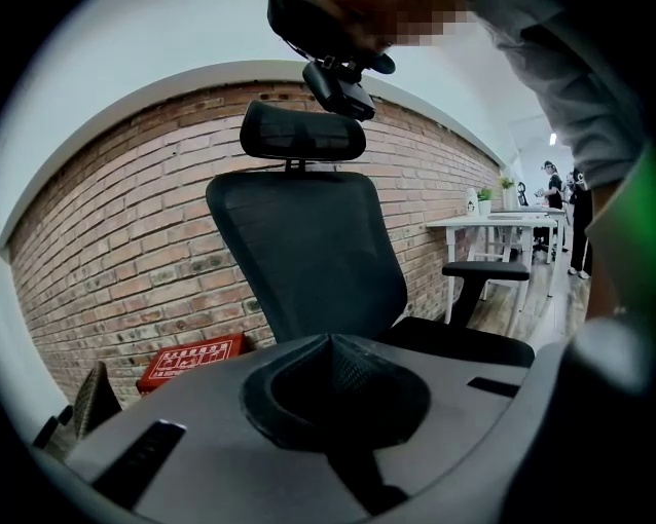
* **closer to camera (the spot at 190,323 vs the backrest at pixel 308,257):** the backrest at pixel 308,257
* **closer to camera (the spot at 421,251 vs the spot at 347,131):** the spot at 347,131
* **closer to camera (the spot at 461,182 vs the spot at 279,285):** the spot at 279,285
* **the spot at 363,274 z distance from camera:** 45.4 cm
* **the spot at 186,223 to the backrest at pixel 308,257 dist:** 45.9 cm
